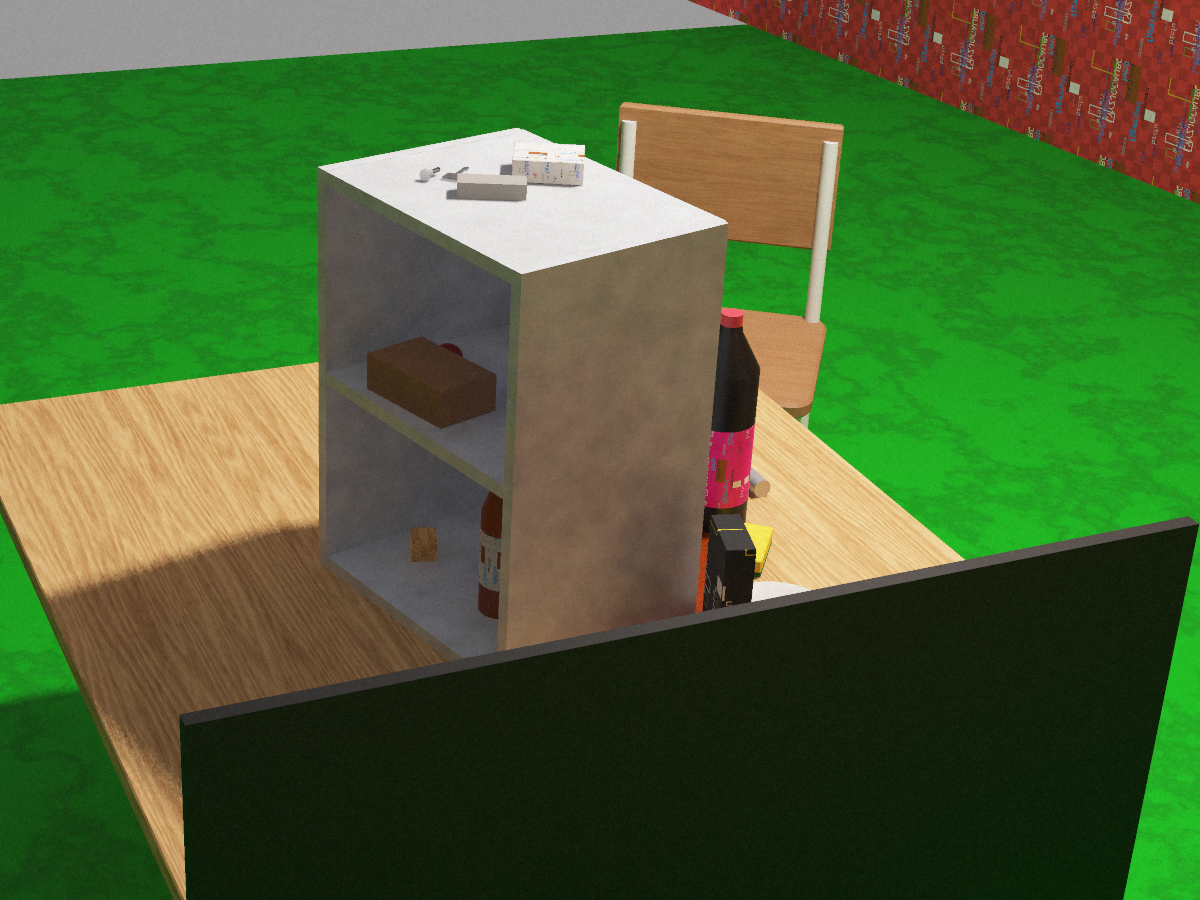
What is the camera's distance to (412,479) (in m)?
2.858

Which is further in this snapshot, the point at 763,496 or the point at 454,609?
the point at 763,496

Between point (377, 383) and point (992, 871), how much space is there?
952mm

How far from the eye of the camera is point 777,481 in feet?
10.220

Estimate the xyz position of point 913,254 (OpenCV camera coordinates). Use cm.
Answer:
(84.5, -52.7, 581.4)

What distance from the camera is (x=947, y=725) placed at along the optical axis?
246.1 cm

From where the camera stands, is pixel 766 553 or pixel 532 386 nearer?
pixel 532 386

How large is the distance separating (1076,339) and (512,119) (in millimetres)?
2108

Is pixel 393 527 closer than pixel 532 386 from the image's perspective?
No

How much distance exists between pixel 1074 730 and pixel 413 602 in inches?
32.53

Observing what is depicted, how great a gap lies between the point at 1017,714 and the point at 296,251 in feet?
11.268

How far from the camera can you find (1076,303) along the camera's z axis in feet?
18.240

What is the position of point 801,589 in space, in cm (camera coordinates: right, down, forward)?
(26.1, 18.1, 279.6)

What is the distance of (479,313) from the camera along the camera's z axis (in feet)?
9.259

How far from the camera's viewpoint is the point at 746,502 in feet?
9.751

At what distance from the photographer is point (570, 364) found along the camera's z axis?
2.415 m

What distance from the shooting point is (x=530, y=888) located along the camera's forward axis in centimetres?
229.3

